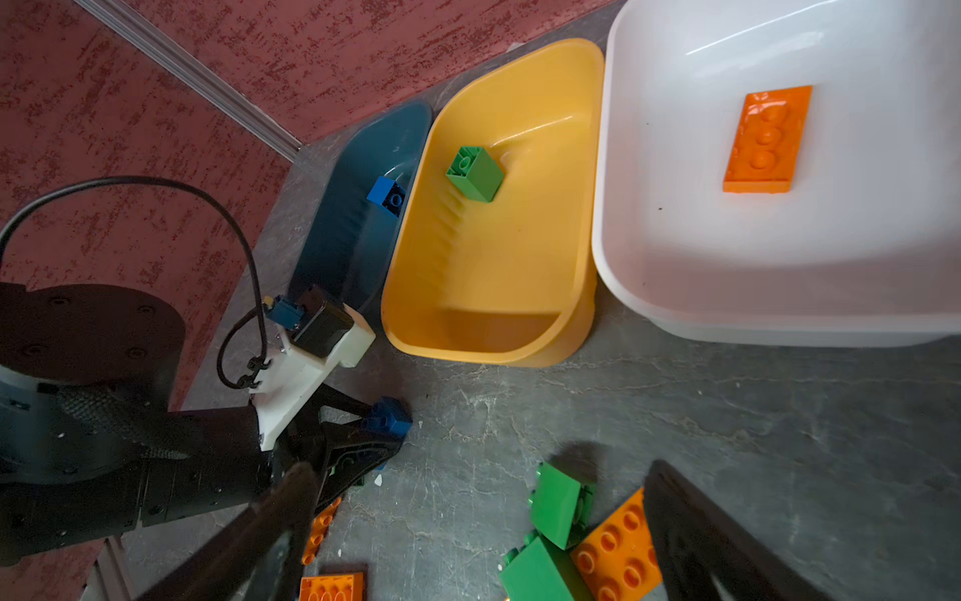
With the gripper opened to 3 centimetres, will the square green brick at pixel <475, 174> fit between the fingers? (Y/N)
N
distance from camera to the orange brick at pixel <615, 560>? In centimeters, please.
The orange brick at pixel <615, 560> has a depth from the camera of 18 centimetres.
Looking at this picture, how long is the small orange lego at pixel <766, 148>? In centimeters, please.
In real life, the small orange lego at pixel <766, 148> is about 6 centimetres long.
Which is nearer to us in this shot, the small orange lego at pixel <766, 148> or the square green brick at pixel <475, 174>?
Between the small orange lego at pixel <766, 148> and the square green brick at pixel <475, 174>, the one closer to the camera is the small orange lego.
